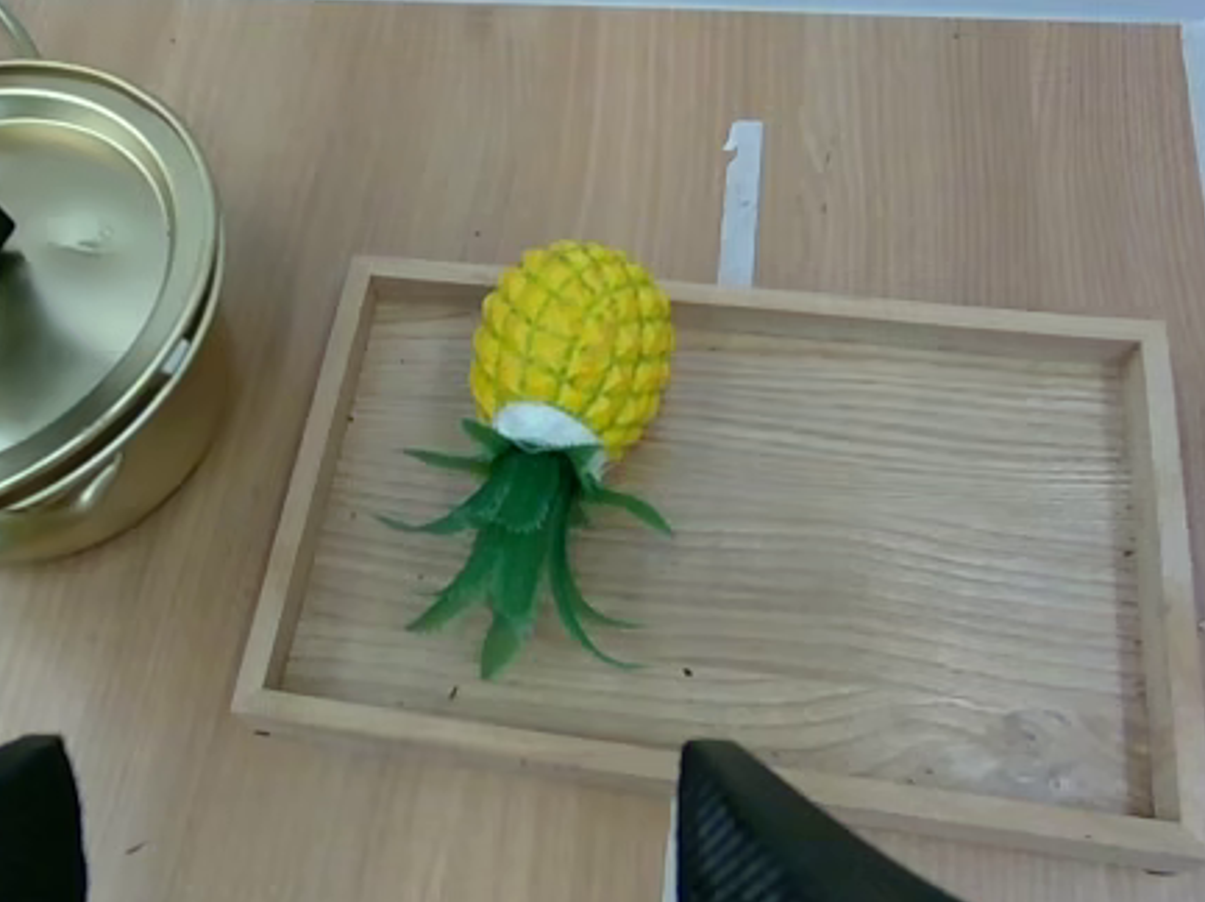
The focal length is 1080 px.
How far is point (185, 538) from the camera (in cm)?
36.0
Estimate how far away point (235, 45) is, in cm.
45.2
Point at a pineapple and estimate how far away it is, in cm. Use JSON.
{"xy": [569, 374], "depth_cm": 29.7}
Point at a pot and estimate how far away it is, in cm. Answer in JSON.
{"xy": [12, 416], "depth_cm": 30.0}
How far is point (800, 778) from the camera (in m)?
0.291
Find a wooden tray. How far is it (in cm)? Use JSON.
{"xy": [916, 594], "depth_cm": 31.8}
